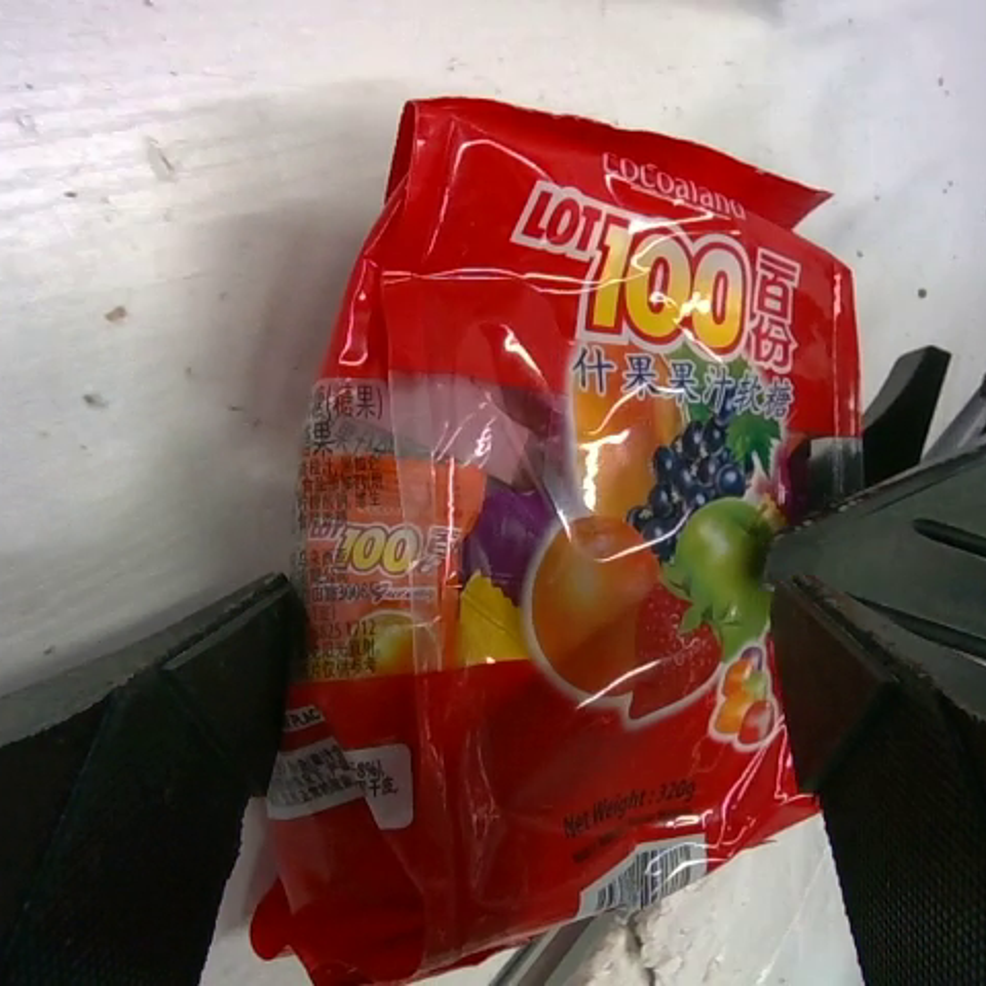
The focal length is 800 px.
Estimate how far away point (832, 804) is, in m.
0.115
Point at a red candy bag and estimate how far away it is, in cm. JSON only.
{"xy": [590, 350], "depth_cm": 15.8}
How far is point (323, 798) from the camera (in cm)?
13.4
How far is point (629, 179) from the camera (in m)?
0.162
